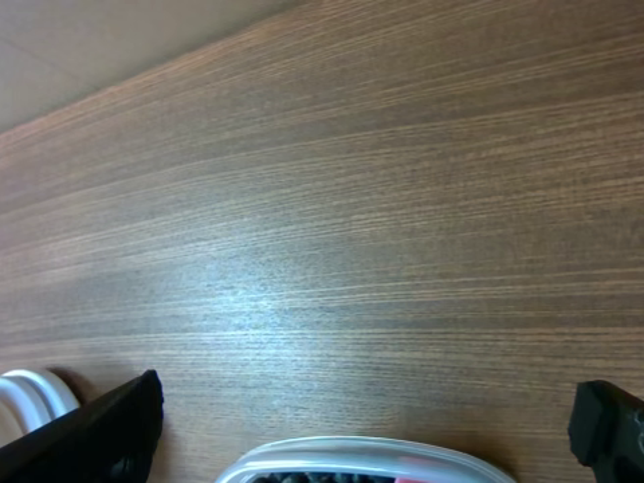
Gripper-to-tub @ column 366, row 454 alignment offset, please. (in inches) Reply in plain English. Answer: 0 in to the left and 3 in down in the gripper's frame.
Tell me how to nudge the arm so it's aiming right at the bowl @ column 3, row 411. (in inches) Answer in a sentence. Answer: Adjust 11 in to the left and 7 in down.
How far ahead along the tool axis is the tub @ column 366, row 454 from the TCP (inches)? Tell me briefly. Answer: 2 in.
Along the gripper's forward direction, how far do the fingertips have left to the bowl @ column 3, row 411 (inches)? Answer in a sentence. Answer: It's 6 in.
